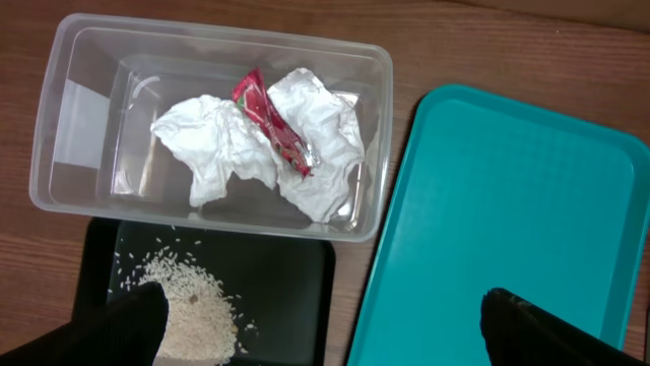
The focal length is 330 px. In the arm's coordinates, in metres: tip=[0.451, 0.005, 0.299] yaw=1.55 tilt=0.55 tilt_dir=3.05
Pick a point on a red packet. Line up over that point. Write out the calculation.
Red packet: at (249, 93)
Where the gripper would land: (314, 241)
Gap right in the image ≈ -0.074 m
Gap up in the image ≈ 0.159 m
Image right, in the arm's axes = (cos(yaw), sin(yaw)) = (cos(1.55), sin(1.55)) = (0.021, 1.000)
Image up, in the arm's axes = (-sin(yaw), cos(yaw)) = (-1.000, 0.021)
Move = gap right × image right + gap up × image up = -0.074 × (0.021, 1.000) + 0.159 × (-1.000, 0.021) = (-0.161, -0.071) m
New position = tip + move = (0.451, 0.005) + (-0.161, -0.071) = (0.290, -0.066) m
Length of the move = √((-0.161)² + (-0.071)²) = 0.176 m
Lined up before moving (within 0.02 m)? 0.176 ≥ 0.02, so no
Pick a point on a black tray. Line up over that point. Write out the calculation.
Black tray: at (274, 269)
Where the gripper would land: (314, 241)
Gap right in the image ≈ -0.046 m
Gap up in the image ≈ -0.039 m
Image right, in the arm's axes = (cos(yaw), sin(yaw)) = (cos(1.55), sin(1.55)) = (0.021, 1.000)
Image up, in the arm's axes = (-sin(yaw), cos(yaw)) = (-1.000, 0.021)
Move = gap right × image right + gap up × image up = -0.046 × (0.021, 1.000) + (-0.039) × (-1.000, 0.021) = (0.038, -0.047) m
New position = tip + move = (0.451, 0.005) + (0.038, -0.047) = (0.489, -0.042) m
Length of the move = √(0.038² + (-0.047)²) = 0.060 m
Lined up before moving (within 0.02 m)? 0.060 ≥ 0.02, so no
